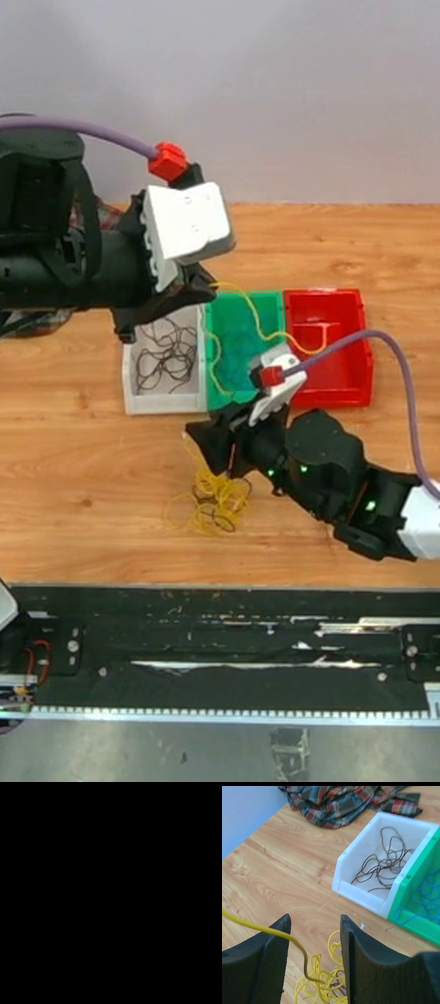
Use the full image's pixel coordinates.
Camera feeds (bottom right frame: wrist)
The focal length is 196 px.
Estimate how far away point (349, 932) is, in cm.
10.3
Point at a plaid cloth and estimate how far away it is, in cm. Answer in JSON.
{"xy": [346, 799], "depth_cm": 52.2}
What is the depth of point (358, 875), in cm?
41.5
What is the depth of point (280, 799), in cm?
68.4
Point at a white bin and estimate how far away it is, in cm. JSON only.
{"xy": [380, 861], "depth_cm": 41.8}
